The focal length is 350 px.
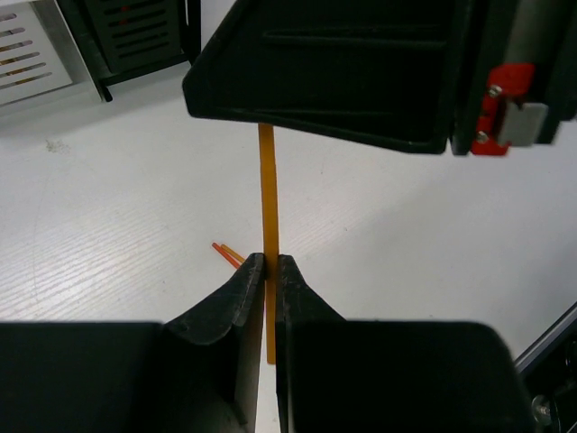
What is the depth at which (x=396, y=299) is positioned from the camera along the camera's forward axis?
1.229 ft

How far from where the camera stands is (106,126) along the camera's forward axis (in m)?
0.357

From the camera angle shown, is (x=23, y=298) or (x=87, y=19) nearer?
(x=87, y=19)

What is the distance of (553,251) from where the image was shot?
1.430ft

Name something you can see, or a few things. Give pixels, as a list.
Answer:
- thin orange-red chopstick (268, 199)

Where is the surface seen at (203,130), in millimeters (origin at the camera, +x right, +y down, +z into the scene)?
(-88, -99, 379)

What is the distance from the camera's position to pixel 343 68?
0.301ft

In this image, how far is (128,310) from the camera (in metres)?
0.317

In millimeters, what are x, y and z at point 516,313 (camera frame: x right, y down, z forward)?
(266, 105, 401)

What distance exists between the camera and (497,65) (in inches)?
2.83

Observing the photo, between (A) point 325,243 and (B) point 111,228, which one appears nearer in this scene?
(B) point 111,228

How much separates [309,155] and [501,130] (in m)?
0.327

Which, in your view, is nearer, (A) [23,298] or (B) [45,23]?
(B) [45,23]

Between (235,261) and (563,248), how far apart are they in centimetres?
41.0

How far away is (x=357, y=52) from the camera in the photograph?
0.089 metres

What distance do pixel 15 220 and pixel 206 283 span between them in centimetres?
18.1

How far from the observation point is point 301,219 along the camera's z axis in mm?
376

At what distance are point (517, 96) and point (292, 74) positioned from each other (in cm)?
5.4
